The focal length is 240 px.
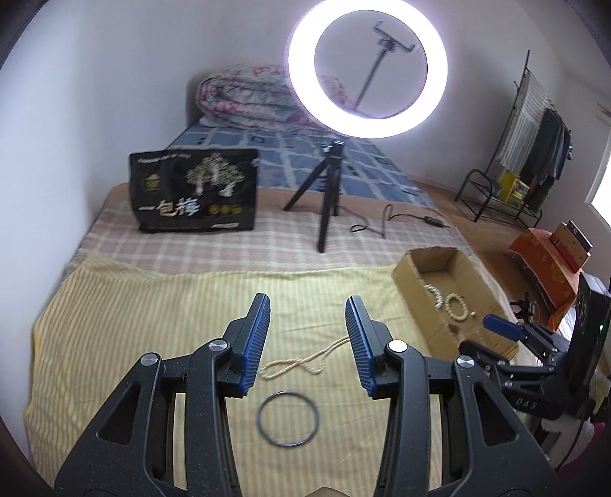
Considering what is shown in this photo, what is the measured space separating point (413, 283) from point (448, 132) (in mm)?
1885

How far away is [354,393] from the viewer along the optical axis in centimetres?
24.3

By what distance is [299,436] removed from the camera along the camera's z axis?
0.193 metres

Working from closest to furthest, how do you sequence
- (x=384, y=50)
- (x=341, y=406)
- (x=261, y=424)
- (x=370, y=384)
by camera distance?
(x=370, y=384) → (x=261, y=424) → (x=341, y=406) → (x=384, y=50)

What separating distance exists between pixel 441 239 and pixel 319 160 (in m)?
0.513

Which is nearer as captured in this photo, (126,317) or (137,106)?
(126,317)

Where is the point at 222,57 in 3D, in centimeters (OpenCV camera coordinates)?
(-51.3, -112.8, 105.2)

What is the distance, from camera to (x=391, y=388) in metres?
0.064

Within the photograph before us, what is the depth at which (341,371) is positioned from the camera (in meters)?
0.265

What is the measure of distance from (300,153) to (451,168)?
1709 millimetres

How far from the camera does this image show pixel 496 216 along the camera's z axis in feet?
6.031

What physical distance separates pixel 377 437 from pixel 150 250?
0.433m

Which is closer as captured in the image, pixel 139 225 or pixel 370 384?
pixel 370 384

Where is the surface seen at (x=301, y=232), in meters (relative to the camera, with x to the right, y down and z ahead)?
(-0.010, -0.018, 0.465)

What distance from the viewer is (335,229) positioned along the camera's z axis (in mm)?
492

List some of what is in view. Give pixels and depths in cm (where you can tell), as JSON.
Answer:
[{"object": "bead bracelet", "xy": [456, 306]}, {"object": "black snack bag", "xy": [195, 189], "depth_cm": 36.0}, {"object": "yellow striped cloth", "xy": [153, 325], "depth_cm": 24.4}, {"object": "dark bangle", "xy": [288, 418]}, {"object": "cardboard box", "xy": [420, 268]}, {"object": "black tripod", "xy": [328, 191], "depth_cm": 41.4}]

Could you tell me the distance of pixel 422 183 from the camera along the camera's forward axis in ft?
6.185

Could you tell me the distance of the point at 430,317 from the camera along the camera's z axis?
0.305 metres
